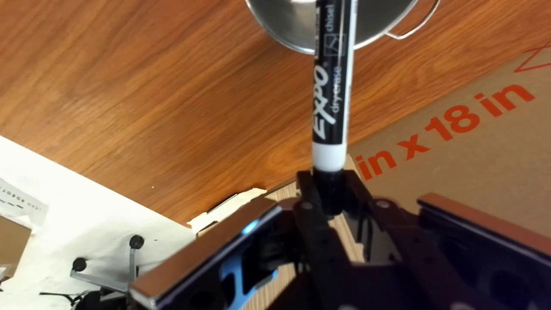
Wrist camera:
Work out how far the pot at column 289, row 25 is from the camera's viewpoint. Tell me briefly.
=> The depth is 7.2 inches.
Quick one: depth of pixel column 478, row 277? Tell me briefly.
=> It's roughly 4.1 inches from the lens.
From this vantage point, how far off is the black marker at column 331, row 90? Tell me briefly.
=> Somewhere near 5.3 inches.
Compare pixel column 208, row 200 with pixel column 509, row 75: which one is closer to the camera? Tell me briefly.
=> Should be pixel column 509, row 75.
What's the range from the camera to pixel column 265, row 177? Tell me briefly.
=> 13.5 inches.
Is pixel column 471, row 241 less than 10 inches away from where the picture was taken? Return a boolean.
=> True
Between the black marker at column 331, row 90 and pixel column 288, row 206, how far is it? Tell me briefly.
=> About 2.1 inches apart.
